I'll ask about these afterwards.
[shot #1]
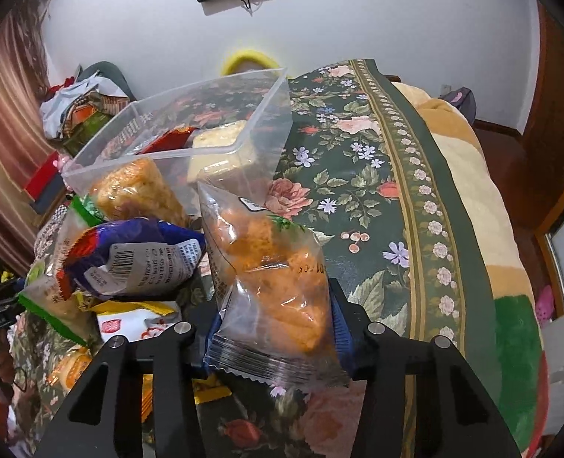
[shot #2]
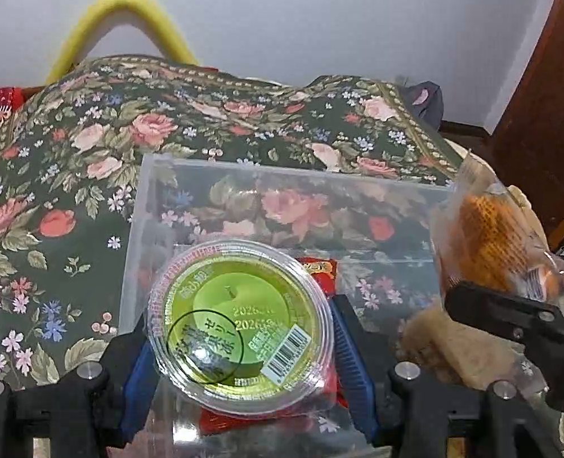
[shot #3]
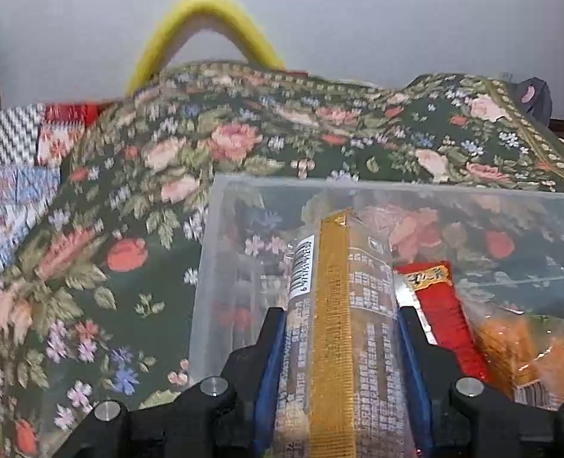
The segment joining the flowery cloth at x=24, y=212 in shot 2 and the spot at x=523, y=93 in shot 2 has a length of 229.9 cm.
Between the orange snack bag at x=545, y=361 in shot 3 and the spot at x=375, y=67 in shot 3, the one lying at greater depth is the spot at x=375, y=67 in shot 3.
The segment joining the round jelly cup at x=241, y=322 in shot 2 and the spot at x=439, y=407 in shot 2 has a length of 6.0 cm.
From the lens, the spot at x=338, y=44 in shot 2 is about 131.9 cm away.
